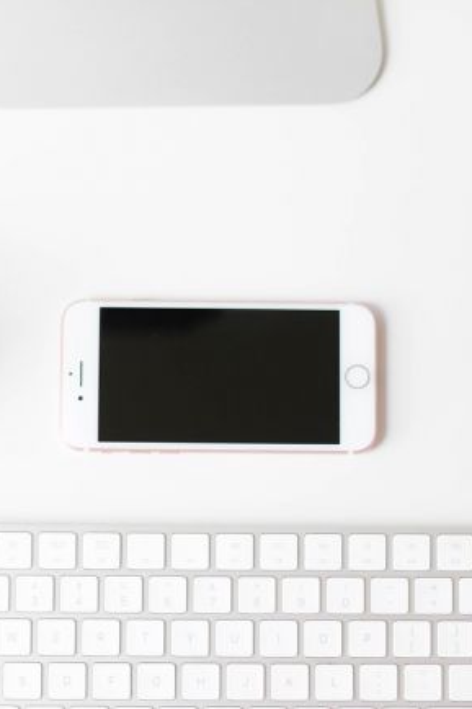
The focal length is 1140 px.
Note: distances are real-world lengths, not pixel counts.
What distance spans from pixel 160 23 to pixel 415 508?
338mm

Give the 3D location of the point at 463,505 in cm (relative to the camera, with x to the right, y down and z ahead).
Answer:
(14, 9, 72)

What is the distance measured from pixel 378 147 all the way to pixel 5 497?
32 cm

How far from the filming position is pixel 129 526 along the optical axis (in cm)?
70

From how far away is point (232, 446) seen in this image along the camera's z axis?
2.33 feet

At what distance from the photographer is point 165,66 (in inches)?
27.3

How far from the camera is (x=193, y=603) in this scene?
702 mm

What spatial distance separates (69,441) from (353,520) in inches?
7.2

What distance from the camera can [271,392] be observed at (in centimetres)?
71

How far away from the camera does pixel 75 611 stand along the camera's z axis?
2.30 feet

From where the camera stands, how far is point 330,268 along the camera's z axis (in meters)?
0.72

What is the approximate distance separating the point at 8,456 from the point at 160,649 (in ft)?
0.49

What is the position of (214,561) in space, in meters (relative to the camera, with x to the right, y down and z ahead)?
(-0.01, 0.13, 0.70)

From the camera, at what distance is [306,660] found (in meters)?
0.71

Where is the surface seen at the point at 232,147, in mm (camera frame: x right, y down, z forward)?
(-2, -131, 720)

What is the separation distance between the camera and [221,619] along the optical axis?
70cm

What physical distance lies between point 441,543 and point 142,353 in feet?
0.71

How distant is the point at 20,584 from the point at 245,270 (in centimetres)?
24
